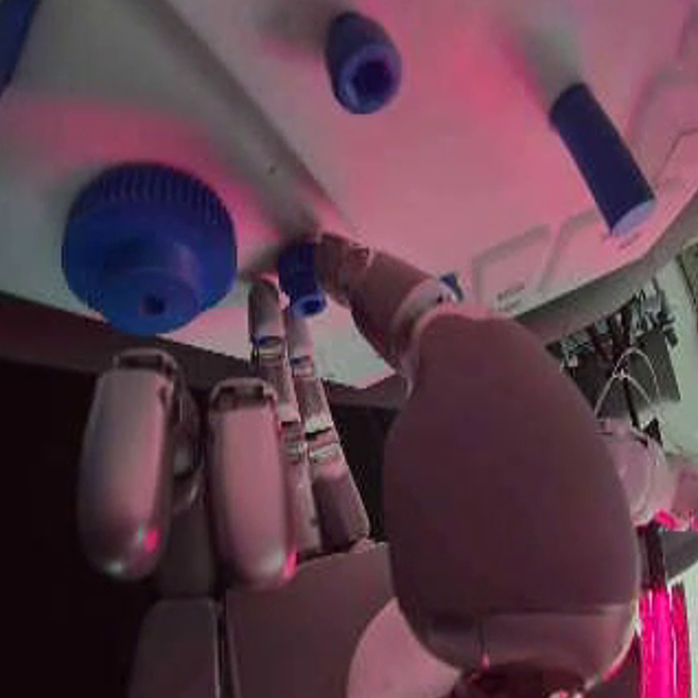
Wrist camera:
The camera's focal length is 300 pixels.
can see the round ribbed blue knob: yes
